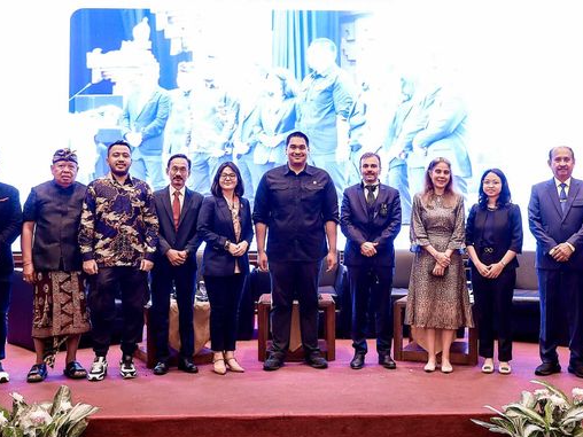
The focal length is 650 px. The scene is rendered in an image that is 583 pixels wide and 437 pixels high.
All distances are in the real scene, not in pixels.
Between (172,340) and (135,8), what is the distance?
143 inches

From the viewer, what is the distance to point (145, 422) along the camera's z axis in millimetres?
3056

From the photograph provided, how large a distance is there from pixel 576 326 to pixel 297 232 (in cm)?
178

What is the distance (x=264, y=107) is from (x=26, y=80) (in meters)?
2.36

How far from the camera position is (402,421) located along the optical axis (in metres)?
3.05

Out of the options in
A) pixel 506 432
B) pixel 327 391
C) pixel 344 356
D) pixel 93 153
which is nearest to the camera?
pixel 506 432

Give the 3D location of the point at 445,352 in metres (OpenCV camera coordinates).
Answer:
(0.98, 0.85, 4.08)

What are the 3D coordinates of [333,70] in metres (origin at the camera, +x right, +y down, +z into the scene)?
(0.42, -1.47, 6.43)

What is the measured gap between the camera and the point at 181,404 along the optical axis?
10.8 ft

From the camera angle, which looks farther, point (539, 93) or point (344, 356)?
point (539, 93)

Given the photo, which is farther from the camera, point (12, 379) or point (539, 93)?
point (539, 93)

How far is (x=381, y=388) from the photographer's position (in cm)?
360

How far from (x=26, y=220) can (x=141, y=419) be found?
5.04 feet

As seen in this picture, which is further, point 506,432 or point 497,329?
point 497,329

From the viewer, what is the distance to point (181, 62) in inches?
254

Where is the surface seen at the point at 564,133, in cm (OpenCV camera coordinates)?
(280, -87, 660)

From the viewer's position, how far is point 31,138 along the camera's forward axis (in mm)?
6422

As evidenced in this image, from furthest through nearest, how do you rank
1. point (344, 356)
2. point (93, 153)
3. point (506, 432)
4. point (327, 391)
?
point (93, 153)
point (344, 356)
point (327, 391)
point (506, 432)

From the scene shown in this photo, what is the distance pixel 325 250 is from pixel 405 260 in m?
2.00

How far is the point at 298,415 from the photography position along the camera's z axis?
306 centimetres

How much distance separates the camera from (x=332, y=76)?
6.42 meters

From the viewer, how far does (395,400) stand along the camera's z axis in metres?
3.30

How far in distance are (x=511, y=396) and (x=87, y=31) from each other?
5.19 m
